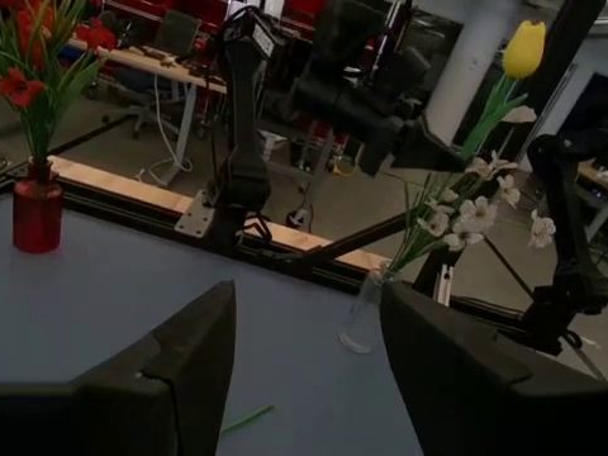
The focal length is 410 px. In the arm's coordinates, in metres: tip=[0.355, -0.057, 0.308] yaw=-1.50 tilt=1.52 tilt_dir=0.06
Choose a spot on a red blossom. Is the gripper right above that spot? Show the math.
Red blossom: pixel (20, 89)
Spot straight below the gripper: below the picture
Error right in the picture ≈ -0.244 m
Error up in the picture ≈ 0.298 m
Picture right, in the arm's axes = (cos(yaw), sin(yaw)) = (cos(-1.50), sin(-1.50)) = (0.071, -0.997)
Picture up, in the arm's axes = (-sin(yaw), cos(yaw)) = (0.997, 0.071)
Move = error right · picture right + error up · picture up = -0.244 · (0.071, -0.997) + 0.298 · (0.997, 0.071) = (0.280, 0.264) m
Goal = tip + move = (0.355, -0.057) + (0.280, 0.264) = (0.635, 0.207) m
Length of the move = √(0.280² + 0.264²) = 0.385 m
Lined up (within 0.02 m)? 0.385 ≥ 0.02, so no
